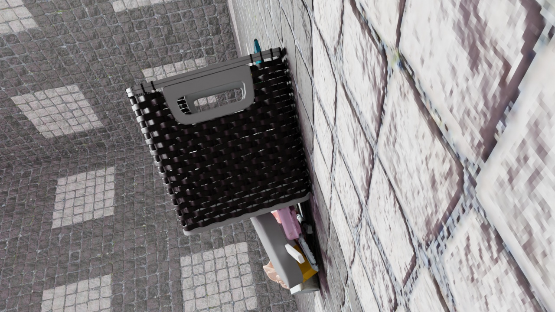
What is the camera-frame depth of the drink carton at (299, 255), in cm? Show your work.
Opposite edges: (293, 239), (312, 276)
True size parallel to the image plane ≈ 9.0 cm
Size in the image = √((312 - 293)² + (276 - 239)²) = 42 px
Focal length ≈ 400 px
Depth = focal length × true size / size in the image = 400 × 9.0 / 42 = 85.7 cm
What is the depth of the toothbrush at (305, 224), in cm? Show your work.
Opposite edges: (297, 213), (312, 233)
True size parallel to the image plane ≈ 5.5 cm
Size in the image = √((312 - 297)² + (233 - 213)²) = 25 px
Depth = focal length × true size / size in the image = 400 × 5.5 / 25 = 88.0 cm
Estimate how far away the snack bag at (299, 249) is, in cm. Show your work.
Opposite edges: (273, 210), (299, 293)
True size parallel to the image plane ≈ 20.1 cm
Size in the image = √((299 - 273)² + (293 - 210)²) = 87 px
Depth = focal length × true size / size in the image = 400 × 20.1 / 87 = 92.4 cm
